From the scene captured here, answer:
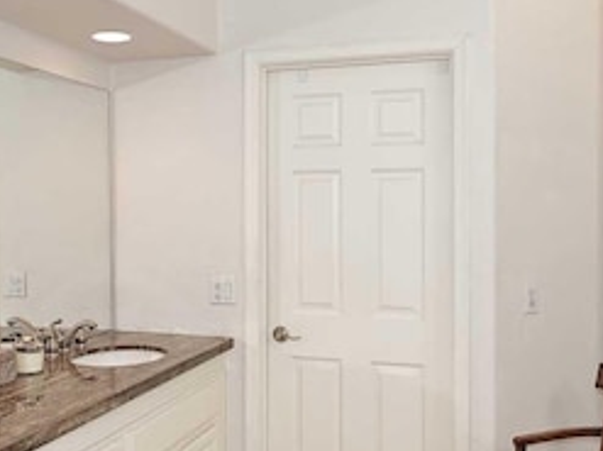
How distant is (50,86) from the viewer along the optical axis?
2.80 m

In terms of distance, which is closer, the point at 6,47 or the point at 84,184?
the point at 6,47

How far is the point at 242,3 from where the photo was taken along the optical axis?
10.2 feet

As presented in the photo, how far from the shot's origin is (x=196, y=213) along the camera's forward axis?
3159 mm

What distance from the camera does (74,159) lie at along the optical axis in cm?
297

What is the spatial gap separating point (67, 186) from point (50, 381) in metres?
0.94

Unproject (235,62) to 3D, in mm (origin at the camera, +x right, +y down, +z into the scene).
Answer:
(-289, -694, 3105)

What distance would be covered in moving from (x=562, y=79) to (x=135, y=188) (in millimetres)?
1802

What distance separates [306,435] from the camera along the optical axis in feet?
10.5

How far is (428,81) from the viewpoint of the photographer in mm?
3021

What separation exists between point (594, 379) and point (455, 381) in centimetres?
58

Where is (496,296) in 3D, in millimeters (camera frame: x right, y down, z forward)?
(710, 259, 2887)

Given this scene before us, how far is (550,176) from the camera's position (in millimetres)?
2995

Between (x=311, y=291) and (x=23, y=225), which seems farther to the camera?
(x=311, y=291)

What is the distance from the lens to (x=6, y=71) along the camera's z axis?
2536 mm

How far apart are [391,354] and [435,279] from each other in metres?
0.36

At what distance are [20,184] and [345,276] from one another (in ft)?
4.46

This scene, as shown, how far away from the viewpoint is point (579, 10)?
9.95 ft

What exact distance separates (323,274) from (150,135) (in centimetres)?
97

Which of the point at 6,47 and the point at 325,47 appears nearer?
the point at 6,47

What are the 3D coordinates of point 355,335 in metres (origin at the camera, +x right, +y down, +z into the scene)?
(0.21, 0.45, 3.14)
